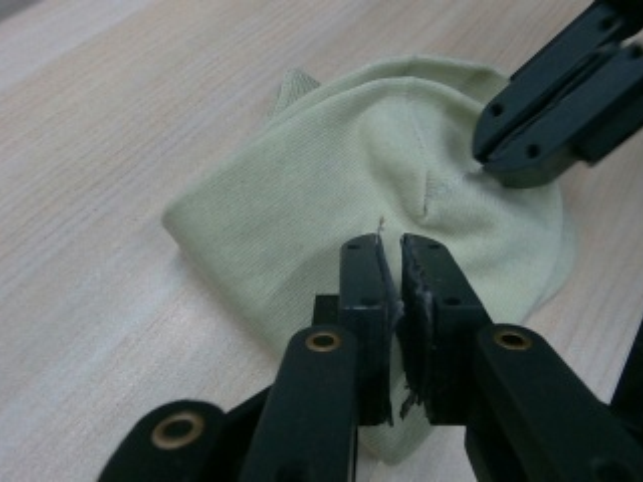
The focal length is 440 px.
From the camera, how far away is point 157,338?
110 mm

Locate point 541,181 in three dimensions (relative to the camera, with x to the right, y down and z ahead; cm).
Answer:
(5.2, -1.4, 9.9)

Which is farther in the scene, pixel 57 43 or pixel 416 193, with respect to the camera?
pixel 57 43

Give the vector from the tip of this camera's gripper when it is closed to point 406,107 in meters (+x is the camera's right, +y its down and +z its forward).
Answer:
(0.004, -0.043, 0.003)

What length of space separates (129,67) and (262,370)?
105 mm

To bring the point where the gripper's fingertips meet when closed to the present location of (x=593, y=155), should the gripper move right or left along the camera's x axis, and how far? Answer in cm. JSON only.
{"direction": "right", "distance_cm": 4.2}

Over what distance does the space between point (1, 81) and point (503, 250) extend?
15.2 cm

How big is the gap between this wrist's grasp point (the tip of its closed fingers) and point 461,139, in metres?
0.042

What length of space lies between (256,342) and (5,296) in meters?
0.061

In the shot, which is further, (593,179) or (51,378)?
(593,179)

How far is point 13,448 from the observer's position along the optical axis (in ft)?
0.321

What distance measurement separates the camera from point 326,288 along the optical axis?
0.101 meters

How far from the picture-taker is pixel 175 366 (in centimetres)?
10.7

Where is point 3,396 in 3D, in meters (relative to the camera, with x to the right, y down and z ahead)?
(-0.070, 0.034, 0.102)

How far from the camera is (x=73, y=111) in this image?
134 mm

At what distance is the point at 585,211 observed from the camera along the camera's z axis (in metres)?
0.139

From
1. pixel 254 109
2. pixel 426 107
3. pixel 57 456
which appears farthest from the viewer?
pixel 254 109

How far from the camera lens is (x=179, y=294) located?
0.377 ft

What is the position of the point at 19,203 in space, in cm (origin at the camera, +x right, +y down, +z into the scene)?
(-7.9, -1.0, 12.1)

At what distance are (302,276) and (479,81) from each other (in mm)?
75

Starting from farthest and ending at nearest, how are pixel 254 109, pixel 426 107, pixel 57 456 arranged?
1. pixel 254 109
2. pixel 426 107
3. pixel 57 456

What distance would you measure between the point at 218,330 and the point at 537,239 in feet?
0.283

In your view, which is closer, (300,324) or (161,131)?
(300,324)

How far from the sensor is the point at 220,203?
0.329 feet

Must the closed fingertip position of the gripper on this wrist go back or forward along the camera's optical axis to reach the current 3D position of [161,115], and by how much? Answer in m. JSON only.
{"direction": "forward", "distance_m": 0.025}

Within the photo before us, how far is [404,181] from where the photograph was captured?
105 mm
